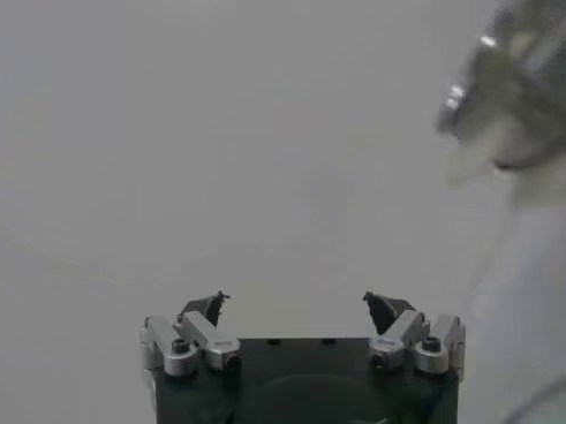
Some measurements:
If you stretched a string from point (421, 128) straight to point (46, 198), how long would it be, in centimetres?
50.1 centimetres
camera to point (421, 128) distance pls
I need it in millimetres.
464 millimetres from the camera.
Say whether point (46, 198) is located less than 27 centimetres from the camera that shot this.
No
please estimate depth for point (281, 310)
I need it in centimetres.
That's 48.0 centimetres.
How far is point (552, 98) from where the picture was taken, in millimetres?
About 262 millimetres from the camera.
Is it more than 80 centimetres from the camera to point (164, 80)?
No
